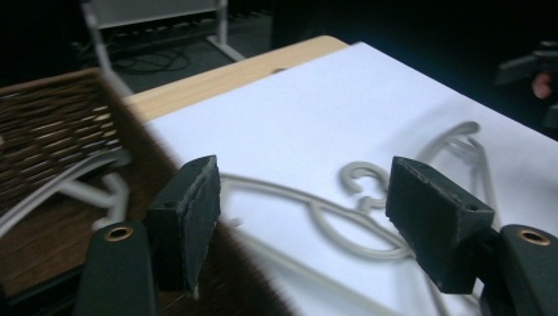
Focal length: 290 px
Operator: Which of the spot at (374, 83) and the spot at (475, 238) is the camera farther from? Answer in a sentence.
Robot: As for the spot at (374, 83) and the spot at (475, 238), the farther away is the spot at (374, 83).
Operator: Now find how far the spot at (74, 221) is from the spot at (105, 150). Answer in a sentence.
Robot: The estimated distance from the spot at (74, 221) to the spot at (105, 150) is 8.1 centimeters.
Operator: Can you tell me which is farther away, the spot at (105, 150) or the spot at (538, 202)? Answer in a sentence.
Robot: Between the spot at (105, 150) and the spot at (538, 202), the more distant from the lens is the spot at (538, 202).
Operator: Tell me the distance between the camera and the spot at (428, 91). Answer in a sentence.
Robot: From the viewpoint of this photo, the spot at (428, 91) is 56.7 centimeters away.
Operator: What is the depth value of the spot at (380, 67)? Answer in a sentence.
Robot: Relative to the camera, the spot at (380, 67) sits at a depth of 60.6 centimeters.
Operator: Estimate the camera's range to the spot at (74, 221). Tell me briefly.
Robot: The spot at (74, 221) is at a depth of 27.8 centimeters.
